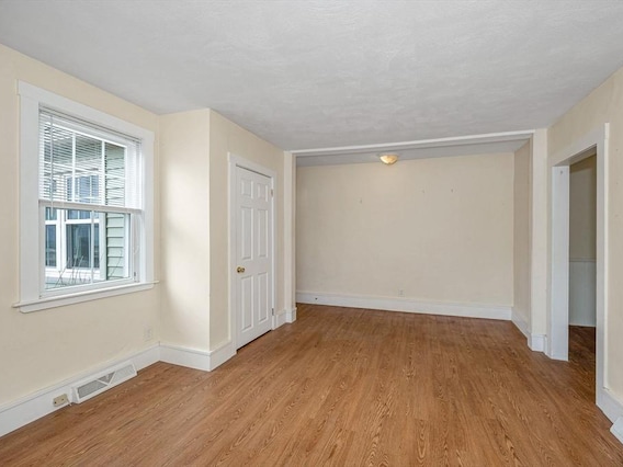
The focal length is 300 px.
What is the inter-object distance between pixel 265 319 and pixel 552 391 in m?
3.06

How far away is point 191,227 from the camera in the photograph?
9.88ft

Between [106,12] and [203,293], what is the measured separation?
7.31 ft

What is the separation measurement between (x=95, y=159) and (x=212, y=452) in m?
2.50

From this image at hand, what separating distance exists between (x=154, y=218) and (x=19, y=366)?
4.95ft

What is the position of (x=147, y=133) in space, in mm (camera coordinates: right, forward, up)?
(-1620, 3004, 993)

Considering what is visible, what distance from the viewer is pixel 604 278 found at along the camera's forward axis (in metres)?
2.23

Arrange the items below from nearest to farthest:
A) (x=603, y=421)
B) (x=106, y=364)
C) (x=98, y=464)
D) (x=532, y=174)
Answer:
1. (x=98, y=464)
2. (x=603, y=421)
3. (x=106, y=364)
4. (x=532, y=174)

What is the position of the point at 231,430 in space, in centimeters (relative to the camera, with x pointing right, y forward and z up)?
(-54, 206, -135)

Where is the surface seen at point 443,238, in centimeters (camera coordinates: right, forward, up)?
(217, 485, -8)

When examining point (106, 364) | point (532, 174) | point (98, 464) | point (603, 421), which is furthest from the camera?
point (532, 174)

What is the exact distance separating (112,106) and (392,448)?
344 cm

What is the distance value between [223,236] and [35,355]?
1665mm

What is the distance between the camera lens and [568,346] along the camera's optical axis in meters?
3.34

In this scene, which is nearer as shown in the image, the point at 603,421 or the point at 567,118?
the point at 603,421

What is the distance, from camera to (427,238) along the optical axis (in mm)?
4941

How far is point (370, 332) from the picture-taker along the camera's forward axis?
4.04 metres

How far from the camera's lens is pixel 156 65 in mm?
2146

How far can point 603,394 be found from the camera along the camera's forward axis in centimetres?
220

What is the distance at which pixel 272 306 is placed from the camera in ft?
13.7

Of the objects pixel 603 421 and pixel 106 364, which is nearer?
pixel 603 421

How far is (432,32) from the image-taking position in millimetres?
1719

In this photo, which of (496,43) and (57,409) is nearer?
(496,43)
